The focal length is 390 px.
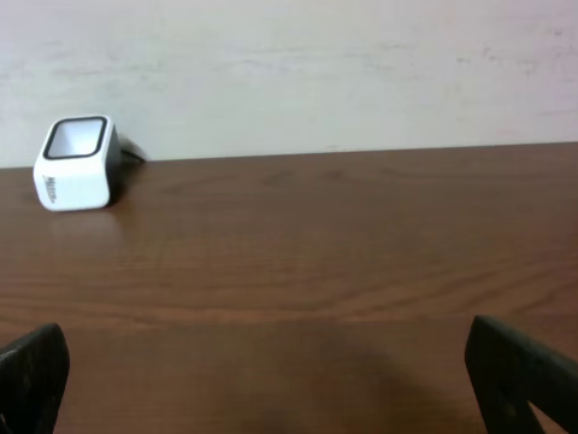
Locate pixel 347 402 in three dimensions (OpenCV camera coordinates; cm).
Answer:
(3.8, 12.1, 26.0)

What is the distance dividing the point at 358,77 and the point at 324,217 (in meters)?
0.237

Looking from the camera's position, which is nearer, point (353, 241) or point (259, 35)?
point (353, 241)

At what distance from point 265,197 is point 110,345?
26.4 cm

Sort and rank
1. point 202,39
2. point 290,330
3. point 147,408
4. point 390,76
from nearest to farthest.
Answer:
point 147,408
point 290,330
point 202,39
point 390,76

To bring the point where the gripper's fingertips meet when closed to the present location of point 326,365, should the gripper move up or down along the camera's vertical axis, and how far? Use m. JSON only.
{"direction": "down", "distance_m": 0.073}

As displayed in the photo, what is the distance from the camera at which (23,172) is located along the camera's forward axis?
1.922ft

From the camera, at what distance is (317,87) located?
1.878 ft

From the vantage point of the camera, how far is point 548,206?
473 millimetres

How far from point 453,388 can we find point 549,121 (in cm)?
52.8

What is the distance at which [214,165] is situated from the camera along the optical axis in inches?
23.30

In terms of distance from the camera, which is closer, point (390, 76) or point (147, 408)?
point (147, 408)

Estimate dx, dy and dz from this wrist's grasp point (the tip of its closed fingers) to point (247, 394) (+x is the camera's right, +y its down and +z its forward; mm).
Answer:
(-21, 86, 169)

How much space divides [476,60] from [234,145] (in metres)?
0.370

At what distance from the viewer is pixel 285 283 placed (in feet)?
1.186

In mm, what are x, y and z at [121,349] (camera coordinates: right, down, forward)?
(-132, 103, 297)

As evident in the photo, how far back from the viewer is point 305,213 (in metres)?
0.465

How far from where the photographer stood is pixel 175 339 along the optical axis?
30.5cm

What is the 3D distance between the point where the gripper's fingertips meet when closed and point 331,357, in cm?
21.2

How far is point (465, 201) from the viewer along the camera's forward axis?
48.5 centimetres

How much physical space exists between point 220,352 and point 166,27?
1.435 feet

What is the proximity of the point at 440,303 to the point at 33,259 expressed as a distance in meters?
0.404

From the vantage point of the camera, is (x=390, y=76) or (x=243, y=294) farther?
(x=390, y=76)

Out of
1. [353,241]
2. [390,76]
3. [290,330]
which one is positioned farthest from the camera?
[390,76]

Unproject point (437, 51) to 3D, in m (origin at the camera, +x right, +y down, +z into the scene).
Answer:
(0.207, -0.232, 0.559)

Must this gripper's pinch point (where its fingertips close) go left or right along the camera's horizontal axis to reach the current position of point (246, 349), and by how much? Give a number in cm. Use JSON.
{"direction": "left", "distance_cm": 2.6}

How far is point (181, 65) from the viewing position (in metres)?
0.542
